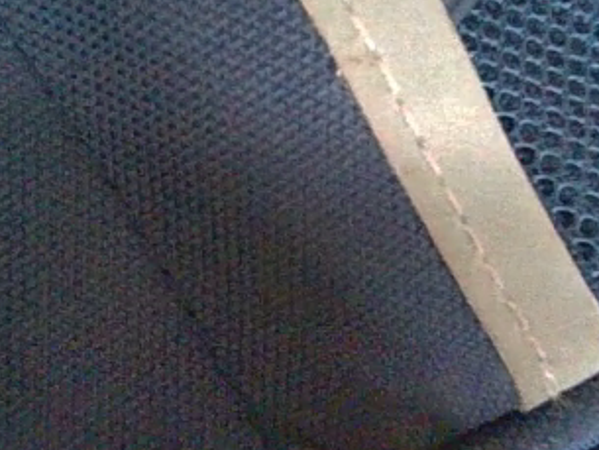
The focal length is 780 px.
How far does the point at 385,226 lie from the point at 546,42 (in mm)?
25

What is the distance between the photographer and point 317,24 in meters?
0.074

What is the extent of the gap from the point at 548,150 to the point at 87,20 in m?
0.047

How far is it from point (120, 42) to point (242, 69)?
0.039 ft

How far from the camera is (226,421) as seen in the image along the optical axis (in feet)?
0.256

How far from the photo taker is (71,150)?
0.077 metres

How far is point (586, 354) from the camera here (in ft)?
0.255

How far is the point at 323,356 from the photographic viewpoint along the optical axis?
0.078 metres

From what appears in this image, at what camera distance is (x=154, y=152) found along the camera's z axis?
0.250 ft

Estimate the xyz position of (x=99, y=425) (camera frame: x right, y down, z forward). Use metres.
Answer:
(-0.020, 0.020, 0.078)

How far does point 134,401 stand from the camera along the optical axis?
0.078 metres

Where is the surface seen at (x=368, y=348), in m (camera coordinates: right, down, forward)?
(0.007, 0.012, 0.078)

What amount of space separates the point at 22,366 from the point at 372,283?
3.6 centimetres

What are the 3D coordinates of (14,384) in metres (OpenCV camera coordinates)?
(-0.028, 0.016, 0.078)

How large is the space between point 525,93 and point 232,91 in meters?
0.029

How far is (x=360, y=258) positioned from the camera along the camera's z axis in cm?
7.8

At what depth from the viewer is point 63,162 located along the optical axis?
0.077 metres

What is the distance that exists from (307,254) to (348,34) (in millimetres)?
22
